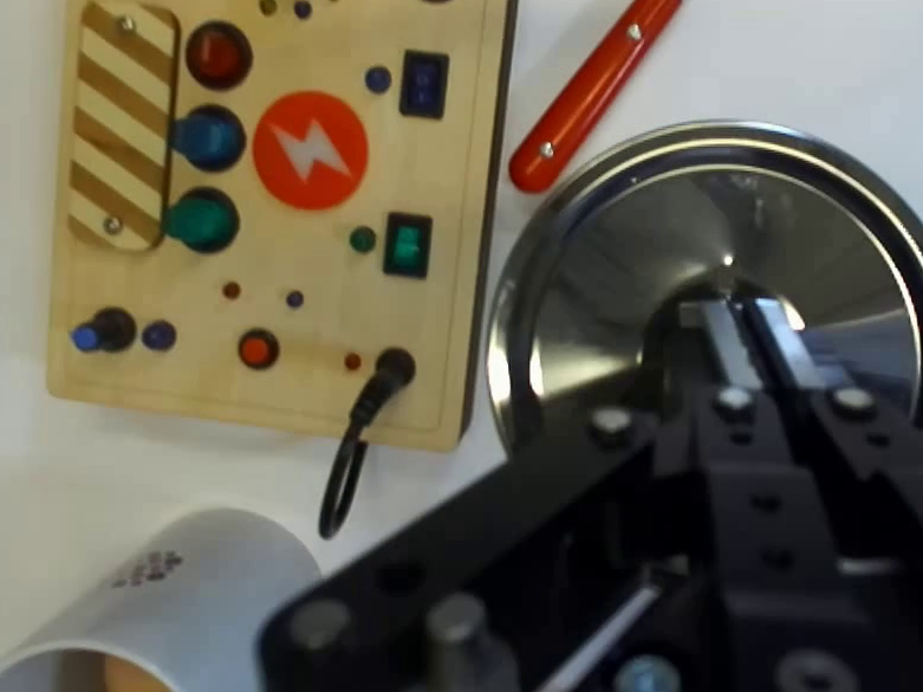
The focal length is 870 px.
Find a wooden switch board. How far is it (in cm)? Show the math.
Location: (318, 244)
Endpoints: (63, 117), (498, 163)
Apparent size = sqrt((498 - 63)**2 + (163 - 117)**2) = 437 px
Actual size ~ 15.4 cm
Distance from the camera = focal length * actual size / apparent size = 870 * 15.4 / 437 = 30.7 cm
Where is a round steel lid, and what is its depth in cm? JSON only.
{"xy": [738, 219], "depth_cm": 19.2}
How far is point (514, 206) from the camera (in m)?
0.330
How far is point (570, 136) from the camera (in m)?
0.313
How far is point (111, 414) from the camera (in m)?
0.346
